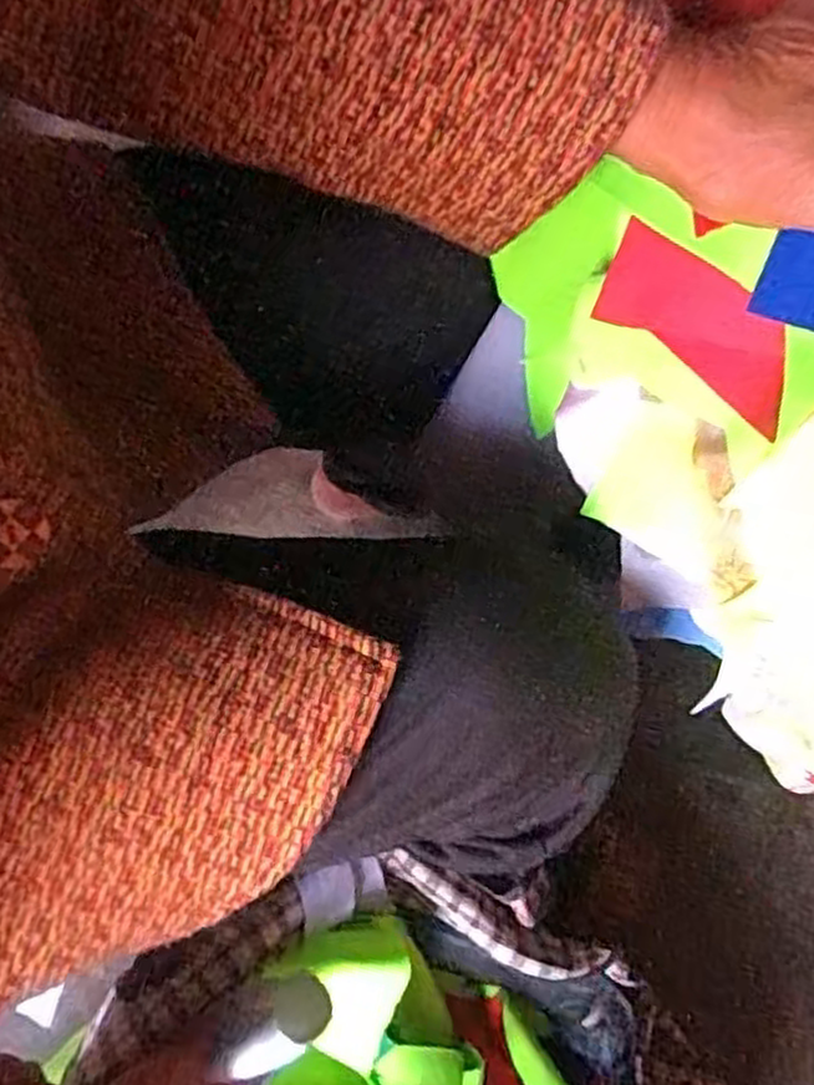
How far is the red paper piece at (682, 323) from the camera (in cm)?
31.5
